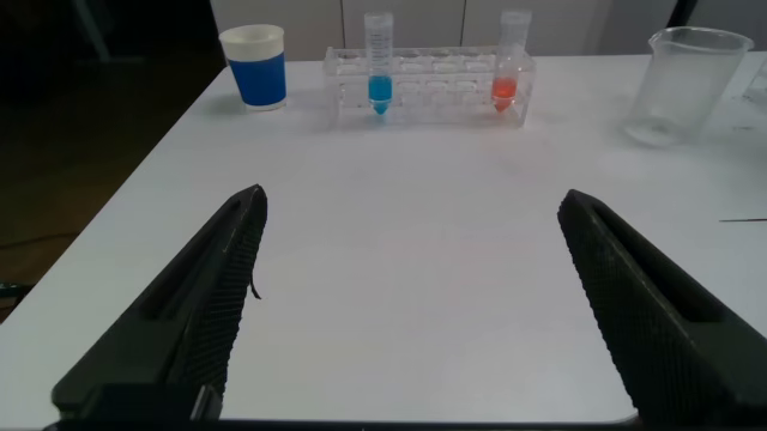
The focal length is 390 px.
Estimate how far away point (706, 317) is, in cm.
7.3
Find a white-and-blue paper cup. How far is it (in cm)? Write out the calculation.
Position in the image: (252, 42)
Endpoints: (251, 25), (254, 109)
Size in pixels = √((254 - 251)² + (109 - 25)²) = 84 px
Physical size ≈ 10.6 cm
Distance from the camera = focal length · physical size / size in pixels = 390 · 10.6 / 84 = 49.2 cm
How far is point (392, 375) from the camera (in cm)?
23.5
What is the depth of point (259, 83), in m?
0.486
